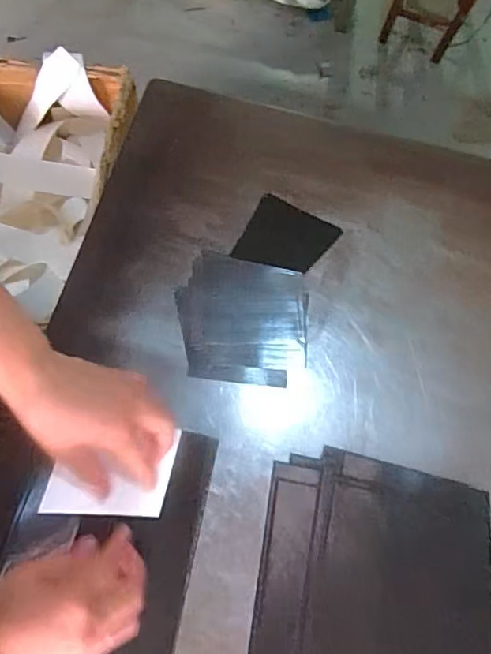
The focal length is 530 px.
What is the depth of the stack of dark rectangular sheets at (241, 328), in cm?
54.9
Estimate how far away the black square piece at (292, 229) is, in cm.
58.8
